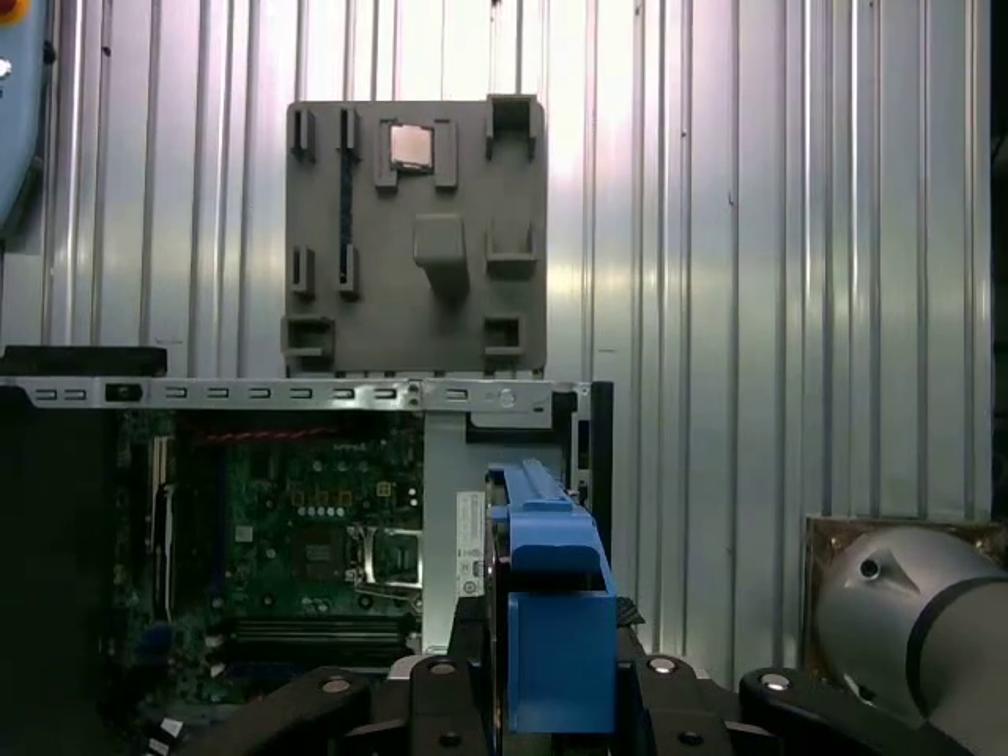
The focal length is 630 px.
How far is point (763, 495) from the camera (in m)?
0.510
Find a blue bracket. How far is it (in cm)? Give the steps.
Pixel: (561, 626)
Endpoints: (510, 601), (615, 593)
Span in the image = sqrt((615 - 510)^2 + (601 - 593)^2) = 105 px
Actual span ≈ 2.0 cm
Depth = focal length * actual span / span in the image = 630 * 2.0 / 105 = 12.0 cm
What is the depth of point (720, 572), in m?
0.507
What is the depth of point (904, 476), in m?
0.513
